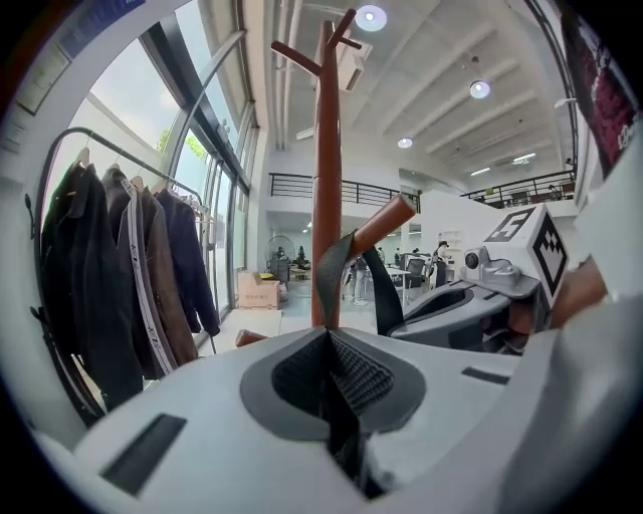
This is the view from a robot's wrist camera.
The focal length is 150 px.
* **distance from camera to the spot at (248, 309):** 2.56 meters
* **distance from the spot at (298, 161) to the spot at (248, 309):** 4.73 meters
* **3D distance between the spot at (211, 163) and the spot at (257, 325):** 2.37 meters
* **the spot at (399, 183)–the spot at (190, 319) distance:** 6.55 meters
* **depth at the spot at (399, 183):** 5.12 meters
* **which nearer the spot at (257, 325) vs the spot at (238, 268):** the spot at (257, 325)
